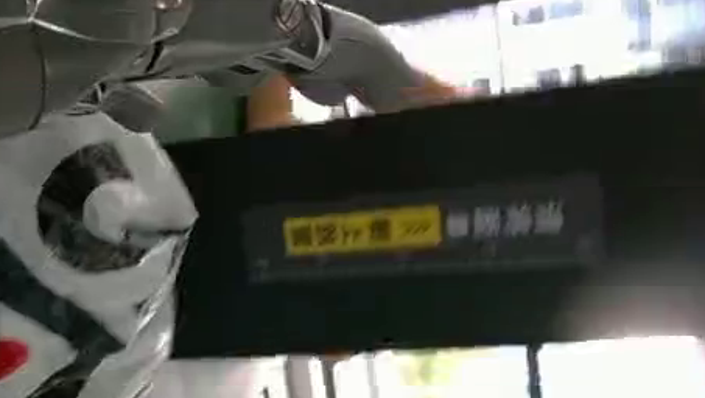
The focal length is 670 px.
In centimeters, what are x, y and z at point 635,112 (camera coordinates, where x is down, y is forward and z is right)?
(-3.1, 26.2, 10.1)

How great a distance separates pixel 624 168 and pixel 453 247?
0.068m

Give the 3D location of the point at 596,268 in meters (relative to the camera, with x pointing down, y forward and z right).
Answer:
(0.027, 0.265, 0.090)

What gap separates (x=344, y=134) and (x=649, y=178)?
0.115 meters

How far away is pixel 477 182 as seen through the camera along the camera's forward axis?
27.4 cm

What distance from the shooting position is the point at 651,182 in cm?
26.1

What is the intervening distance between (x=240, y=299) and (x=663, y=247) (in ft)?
0.559

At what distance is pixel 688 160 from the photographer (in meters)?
0.259

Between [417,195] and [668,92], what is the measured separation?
0.095m

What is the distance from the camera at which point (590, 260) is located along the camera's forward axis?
265mm

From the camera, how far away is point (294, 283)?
29.4cm

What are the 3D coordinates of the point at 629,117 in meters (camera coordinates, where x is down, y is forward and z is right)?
(-0.029, 0.263, 0.099)

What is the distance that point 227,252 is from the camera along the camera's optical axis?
0.301m

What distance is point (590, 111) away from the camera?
265 mm

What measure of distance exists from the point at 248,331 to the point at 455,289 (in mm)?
95

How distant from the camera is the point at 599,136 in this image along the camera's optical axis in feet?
0.867

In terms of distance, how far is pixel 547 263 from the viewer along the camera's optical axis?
0.269 meters
